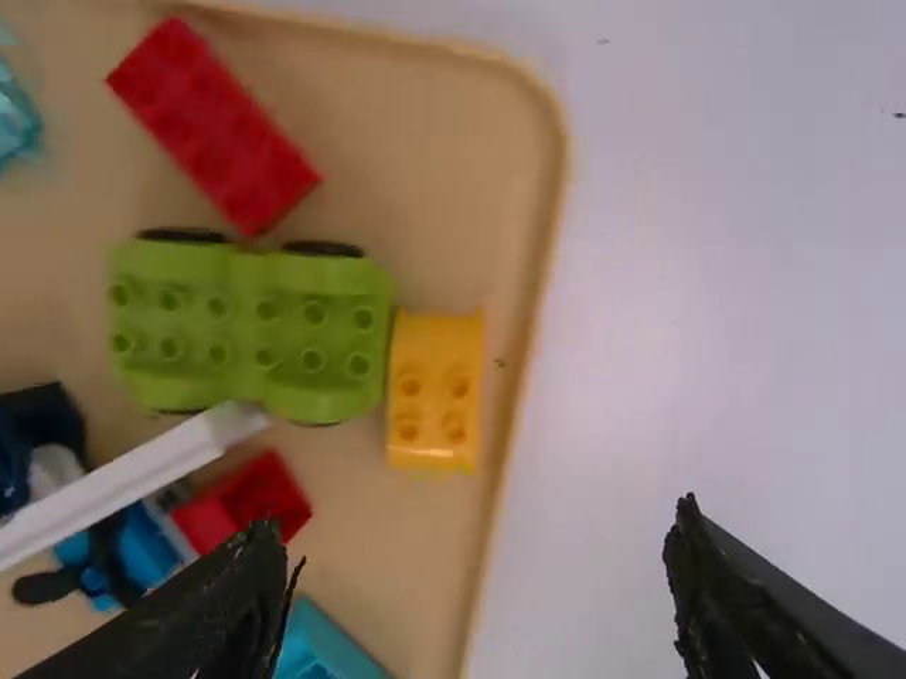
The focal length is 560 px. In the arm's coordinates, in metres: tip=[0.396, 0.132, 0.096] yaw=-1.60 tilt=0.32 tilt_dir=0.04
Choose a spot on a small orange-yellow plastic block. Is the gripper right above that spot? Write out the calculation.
Small orange-yellow plastic block: at (435, 350)
Spot straight below the gripper: (474, 403)
Gap right in the picture ≈ -0.013 m
Gap up in the picture ≈ 0.019 m
Picture right, in the arm's axes = (cos(yaw), sin(yaw)) = (cos(-1.60), sin(-1.60)) = (-0.029, -1.000)
Picture up, in the arm's axes = (-sin(yaw), cos(yaw)) = (1.000, -0.029)
Move = gap right × picture right + gap up × picture up = -0.013 × (-0.029, -1.000) + 0.019 × (1.000, -0.029) = (0.019, 0.012) m
New position = tip + move = (0.396, 0.132) + (0.019, 0.012) = (0.415, 0.144) m
Distance to move = √(0.019² + 0.012²) = 0.022 m
Lined up (within 0.02 m)? 0.022 ≥ 0.02, so no
